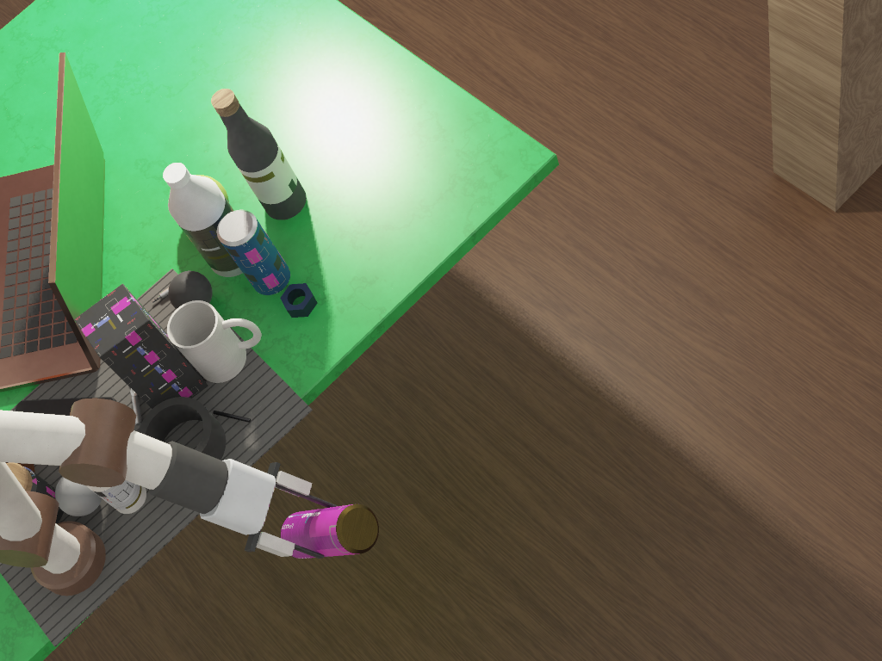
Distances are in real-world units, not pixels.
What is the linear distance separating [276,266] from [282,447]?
939 mm

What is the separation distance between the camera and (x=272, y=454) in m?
2.600

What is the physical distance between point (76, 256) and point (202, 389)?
23.1 centimetres

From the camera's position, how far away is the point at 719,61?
2.783 m

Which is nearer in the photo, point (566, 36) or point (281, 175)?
point (281, 175)

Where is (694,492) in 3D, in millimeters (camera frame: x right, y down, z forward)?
(447, 286, 2368)

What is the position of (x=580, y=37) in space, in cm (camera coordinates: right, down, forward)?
(30.0, -63.3, 289.8)

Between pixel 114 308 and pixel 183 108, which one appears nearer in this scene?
pixel 114 308

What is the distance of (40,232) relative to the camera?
1883mm

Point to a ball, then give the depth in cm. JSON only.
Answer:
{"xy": [76, 498], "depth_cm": 162.6}

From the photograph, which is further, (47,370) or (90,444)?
(47,370)

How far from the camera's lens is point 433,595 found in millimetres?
2392

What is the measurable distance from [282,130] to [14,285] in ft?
1.405

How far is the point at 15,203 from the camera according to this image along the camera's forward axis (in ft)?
6.297

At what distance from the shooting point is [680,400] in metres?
2.455

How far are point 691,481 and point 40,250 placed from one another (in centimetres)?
118.4

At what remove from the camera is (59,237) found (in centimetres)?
161.0

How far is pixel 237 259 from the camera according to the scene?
5.519 ft
